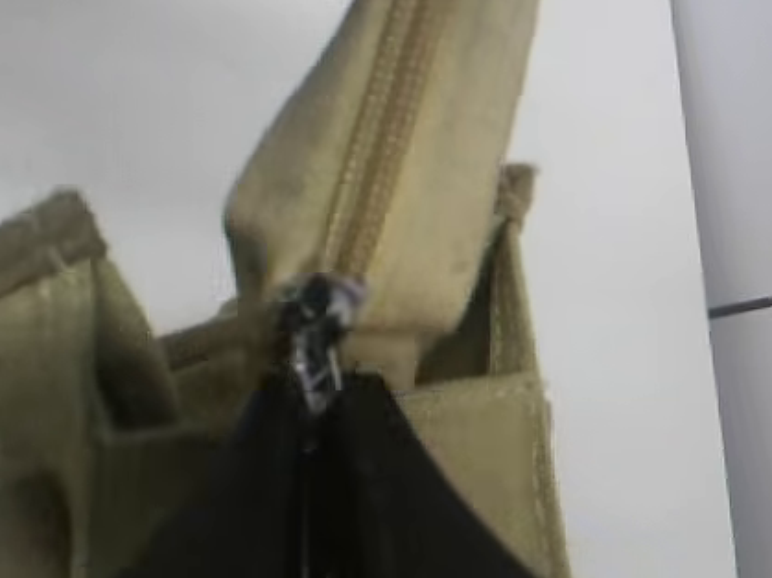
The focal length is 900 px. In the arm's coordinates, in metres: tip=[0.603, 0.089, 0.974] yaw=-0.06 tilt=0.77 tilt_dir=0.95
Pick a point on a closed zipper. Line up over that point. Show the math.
Closed zipper: pixel (400, 83)
Going straight down, the gripper lands at: (22, 457)
Offset right in the image: about -0.001 m
Offset up in the image: about 0.045 m
Image right, in the arm's axes = (cos(yaw), sin(yaw)) = (cos(-0.06), sin(-0.06)) = (0.998, -0.060)
Image up, in the arm's axes = (-sin(yaw), cos(yaw)) = (0.060, 0.998)
Move = offset right * image right + offset up * image up = -0.001 * (0.998, -0.060) + 0.045 * (0.060, 0.998) = (0.002, 0.045) m
Goal = tip + move = (0.603, 0.089) + (0.002, 0.045) = (0.605, 0.134) m
Distance to move = sqrt(0.002^2 + 0.045^2) = 0.045 m
Lined up before moving (within 0.02 m)? 0.045 >= 0.02, so no
